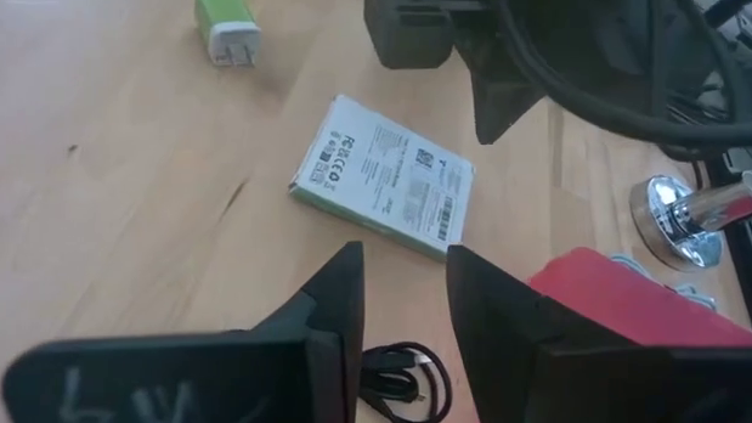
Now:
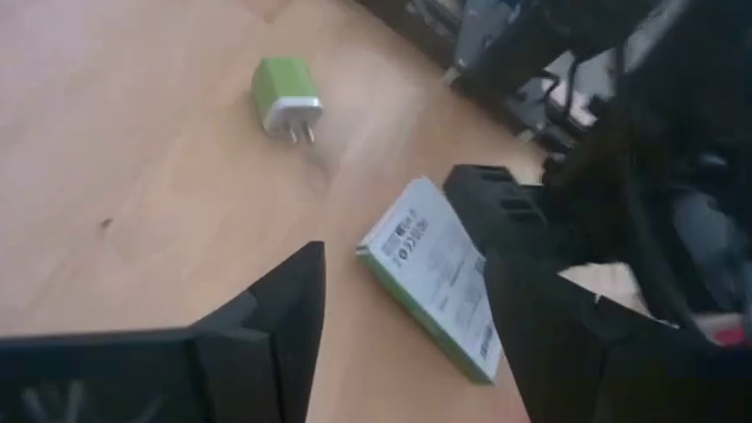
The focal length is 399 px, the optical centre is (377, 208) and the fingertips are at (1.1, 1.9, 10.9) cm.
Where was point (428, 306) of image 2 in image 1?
[372, 214]
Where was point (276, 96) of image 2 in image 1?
[211, 23]
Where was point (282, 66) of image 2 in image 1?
out of view
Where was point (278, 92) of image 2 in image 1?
[213, 19]
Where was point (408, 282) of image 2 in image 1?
[345, 200]
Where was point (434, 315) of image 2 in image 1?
[379, 220]
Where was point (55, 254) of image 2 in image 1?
[31, 173]
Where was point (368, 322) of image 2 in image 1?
[313, 238]
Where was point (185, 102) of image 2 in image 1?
[137, 44]
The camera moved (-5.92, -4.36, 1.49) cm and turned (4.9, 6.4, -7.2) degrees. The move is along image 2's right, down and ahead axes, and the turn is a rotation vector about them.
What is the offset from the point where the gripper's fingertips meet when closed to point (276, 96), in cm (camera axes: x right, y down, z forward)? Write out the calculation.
Same point in image 1: (211, 23)
Lens distortion: small
Without the rotation = (211, 23) rotated by (-4.9, -6.4, 7.2) degrees = (187, 33)
Disparity in x = 187 - 276 = -89 px
Pixels from centre = 187 - 377 = -190 px
Depth = (focal length * move right - pixels from centre * move ahead) / disparity = (399 * (-5.92) - (-190) * 1.49) / (-89) = (-2362.08 - (-283.1)) / (-89) = -2078.98 / (-89) = 23.4 cm
Right of the camera = (x - centre x) * depth / focal length = (276 - 377) * 23.4 / 399 = -5.9 cm
Down from the camera = (y - centre y) * depth / focal length = (96 - 208) * 23.4 / 399 = -6.6 cm
From the fingertips = (right, down, depth) - fingertips = (-5.9, -6.6, 23.4) - (1.1, 1.9, 10.9) = (-7.0, -8.5, 12.5) cm
Between the fingers? no
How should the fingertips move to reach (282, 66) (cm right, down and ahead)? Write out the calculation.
Same point in image 1: out of view, so can't triangulate
Estimated depth: about 23.8 cm
Right of the camera = (x - centre x) * depth / focal length = (282 - 377) * 23.8 / 399 = -5.7 cm
Down from the camera = (y - centre y) * depth / focal length = (66 - 208) * 23.8 / 399 = -8.5 cm
From the fingertips = (right, down, depth) - fingertips = (-5.7, -8.5, 23.8) - (1.1, 1.9, 10.9) = (-6.8, -10.4, 12.9) cm
Between the fingers? no
